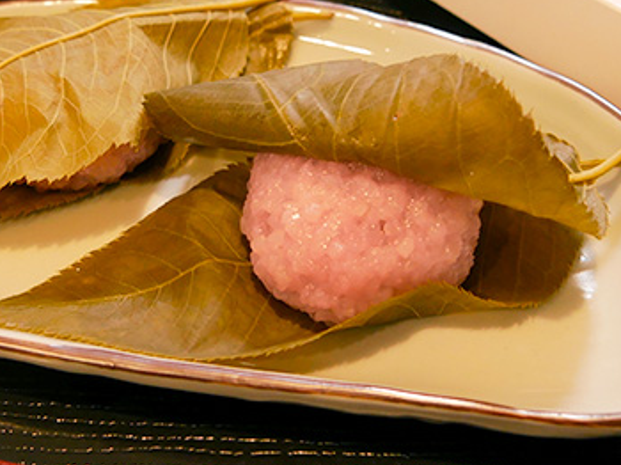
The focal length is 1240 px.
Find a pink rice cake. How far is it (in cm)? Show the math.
Location: (352, 235)
Edge pixels: (242, 224), (474, 244)
Size in pixels = sqrt((474 - 242)^2 + (244 - 224)^2) = 233 px
Real size: about 4.8 cm
Depth = focal length * real size / size in pixels = 1240 * 4.8 / 233 = 25.5 cm
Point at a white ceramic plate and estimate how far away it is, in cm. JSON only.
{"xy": [389, 370], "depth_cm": 25.3}
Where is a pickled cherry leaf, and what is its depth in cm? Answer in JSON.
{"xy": [222, 293], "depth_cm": 26.4}
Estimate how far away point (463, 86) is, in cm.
25.5
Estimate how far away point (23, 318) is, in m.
0.25
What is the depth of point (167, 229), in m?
0.27
